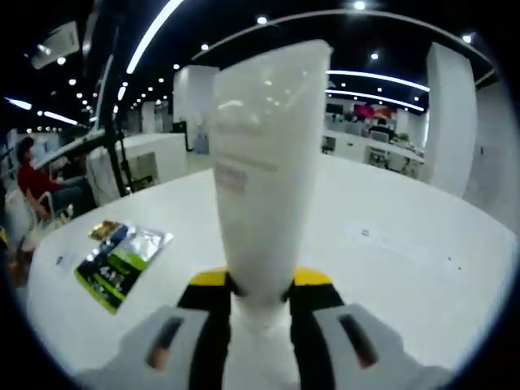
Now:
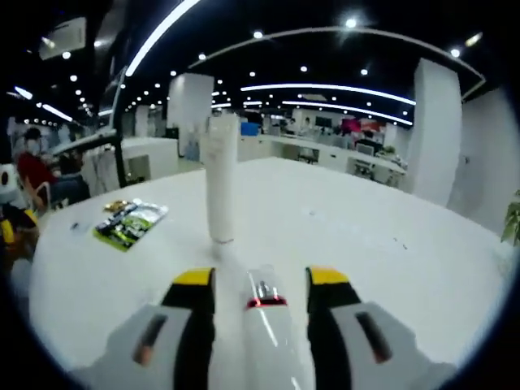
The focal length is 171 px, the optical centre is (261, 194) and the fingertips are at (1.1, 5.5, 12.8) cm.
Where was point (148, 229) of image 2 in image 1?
[141, 271]
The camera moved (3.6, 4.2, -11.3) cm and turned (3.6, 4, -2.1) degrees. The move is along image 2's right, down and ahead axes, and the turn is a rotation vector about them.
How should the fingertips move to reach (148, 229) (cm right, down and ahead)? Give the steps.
Match in image 1: (141, 271)
Lens distortion: too large to triangulate
Depth ~ 25.7 cm
Right of the camera ~ -20.6 cm
Down from the camera ~ 6.5 cm
Offset = (right, down, depth) - fingertips = (-20.6, 6.5, 25.7) - (1.1, 5.5, 12.8) = (-21.7, 1.0, 12.9) cm
Between the fingers? no
